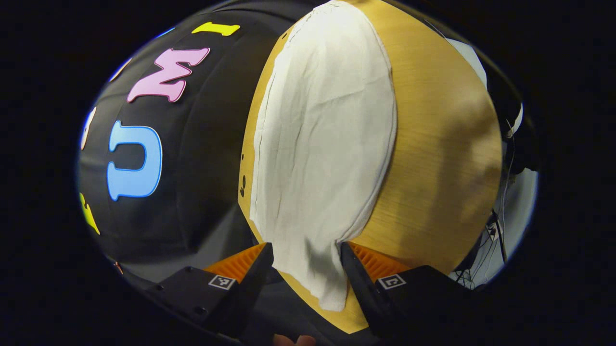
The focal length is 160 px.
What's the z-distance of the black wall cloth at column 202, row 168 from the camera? 51.1 cm
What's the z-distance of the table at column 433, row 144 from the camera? 7.9 cm
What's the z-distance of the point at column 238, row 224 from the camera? 64.7 cm
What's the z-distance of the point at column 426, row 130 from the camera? 8.2 cm
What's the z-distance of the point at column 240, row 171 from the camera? 64.1 cm
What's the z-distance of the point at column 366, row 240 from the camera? 12.3 cm
